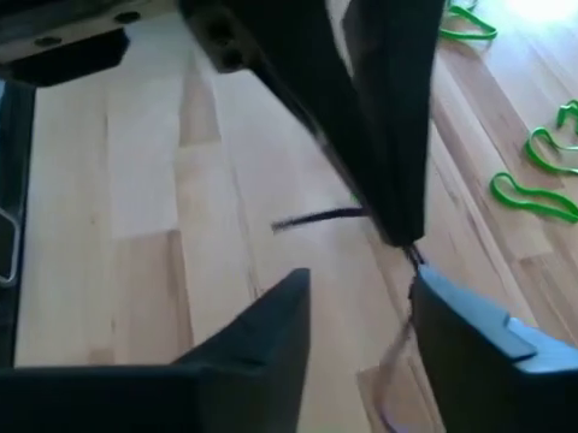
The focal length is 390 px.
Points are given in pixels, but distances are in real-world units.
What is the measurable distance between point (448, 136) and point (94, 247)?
28.4cm

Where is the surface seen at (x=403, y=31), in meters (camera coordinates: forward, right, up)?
(0.089, 0.027, 0.043)

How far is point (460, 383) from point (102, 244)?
24.9 centimetres

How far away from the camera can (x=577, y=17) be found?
0.42m

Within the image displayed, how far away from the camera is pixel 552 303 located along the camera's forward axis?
25.4 centimetres

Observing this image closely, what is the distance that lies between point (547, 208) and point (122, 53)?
0.31m

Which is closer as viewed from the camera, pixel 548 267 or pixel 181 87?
pixel 548 267

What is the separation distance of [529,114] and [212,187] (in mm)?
293

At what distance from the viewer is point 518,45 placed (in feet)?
1.28

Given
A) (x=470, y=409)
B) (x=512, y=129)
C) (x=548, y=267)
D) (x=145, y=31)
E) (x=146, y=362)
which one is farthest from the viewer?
(x=145, y=31)

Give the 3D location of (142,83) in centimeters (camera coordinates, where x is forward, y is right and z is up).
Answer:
(33.9, -12.1, 11.1)

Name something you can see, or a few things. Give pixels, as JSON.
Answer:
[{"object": "thin dark rubber band", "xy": [316, 219]}, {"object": "thin strand", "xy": [400, 343]}]

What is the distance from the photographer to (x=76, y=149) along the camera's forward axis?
30.3 cm

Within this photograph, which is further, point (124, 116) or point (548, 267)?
point (124, 116)

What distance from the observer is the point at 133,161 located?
30.0 cm

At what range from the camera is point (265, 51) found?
8.6 centimetres

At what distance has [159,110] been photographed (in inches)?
12.83

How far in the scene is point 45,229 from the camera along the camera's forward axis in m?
0.27
